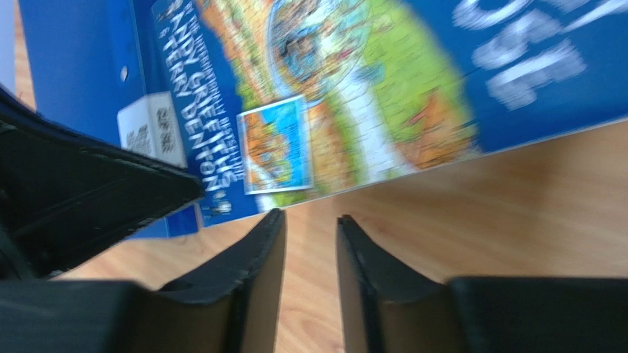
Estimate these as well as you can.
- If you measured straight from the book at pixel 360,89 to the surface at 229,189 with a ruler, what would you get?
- around 8.3 centimetres
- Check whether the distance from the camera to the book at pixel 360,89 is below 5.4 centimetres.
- no
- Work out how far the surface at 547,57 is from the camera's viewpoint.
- around 9.6 centimetres
